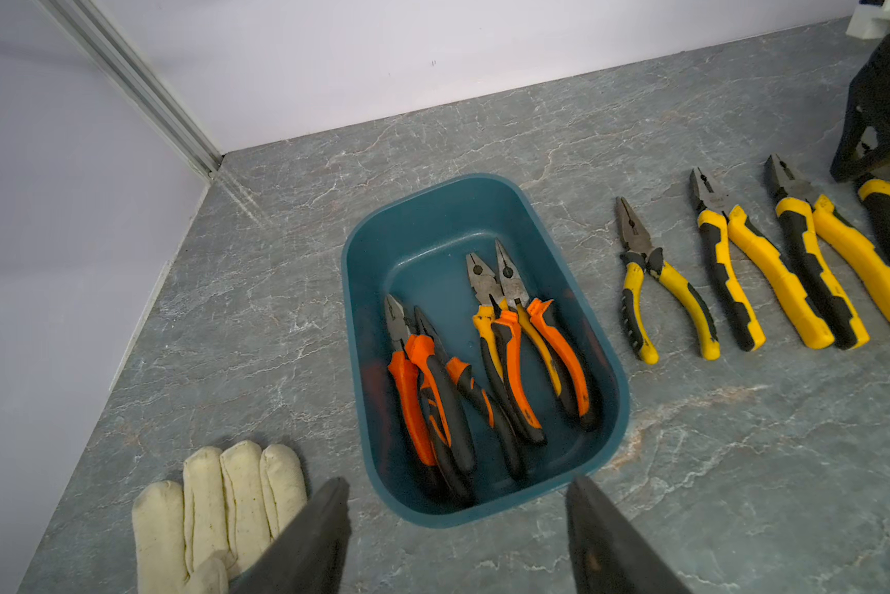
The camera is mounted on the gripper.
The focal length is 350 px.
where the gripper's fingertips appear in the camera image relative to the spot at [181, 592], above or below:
Above
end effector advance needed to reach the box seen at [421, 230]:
27.3 centimetres
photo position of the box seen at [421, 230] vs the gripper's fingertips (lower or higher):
Higher
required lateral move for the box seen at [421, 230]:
Left
